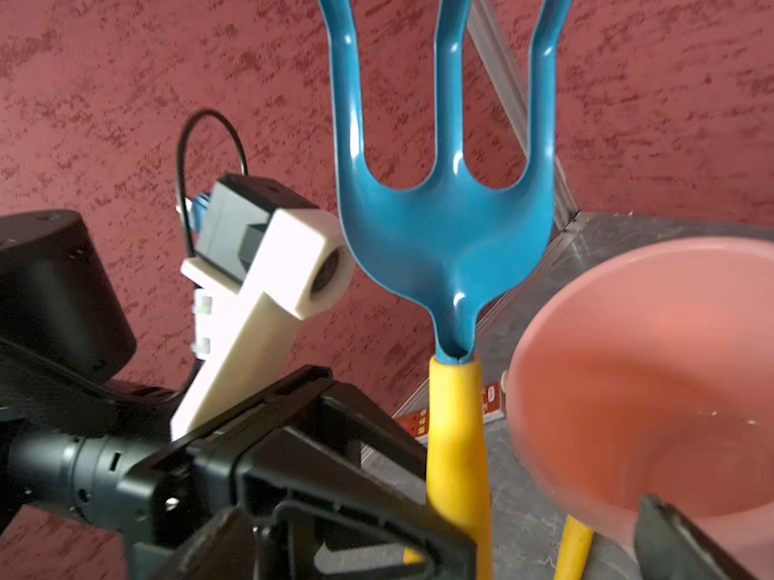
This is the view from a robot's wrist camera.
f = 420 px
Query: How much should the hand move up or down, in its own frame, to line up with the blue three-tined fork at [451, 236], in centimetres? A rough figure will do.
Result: up by 4
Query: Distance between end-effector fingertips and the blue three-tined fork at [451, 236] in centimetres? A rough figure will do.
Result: 8
